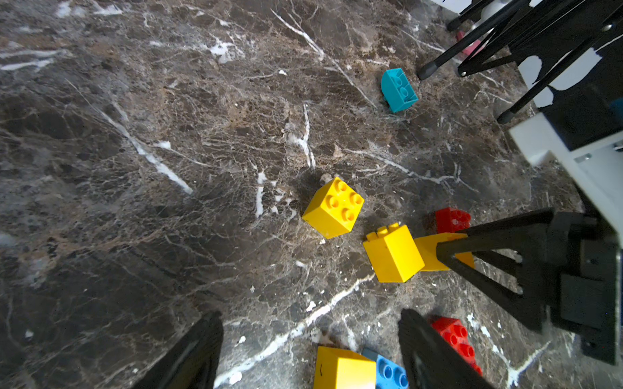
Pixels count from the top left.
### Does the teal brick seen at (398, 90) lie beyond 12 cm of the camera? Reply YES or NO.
YES

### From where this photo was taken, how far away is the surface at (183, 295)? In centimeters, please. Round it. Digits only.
15

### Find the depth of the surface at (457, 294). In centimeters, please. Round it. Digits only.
26

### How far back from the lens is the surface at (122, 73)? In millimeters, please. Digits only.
178

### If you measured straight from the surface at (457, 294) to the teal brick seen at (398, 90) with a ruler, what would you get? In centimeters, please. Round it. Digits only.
24

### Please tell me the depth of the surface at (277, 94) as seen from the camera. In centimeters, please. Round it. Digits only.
24

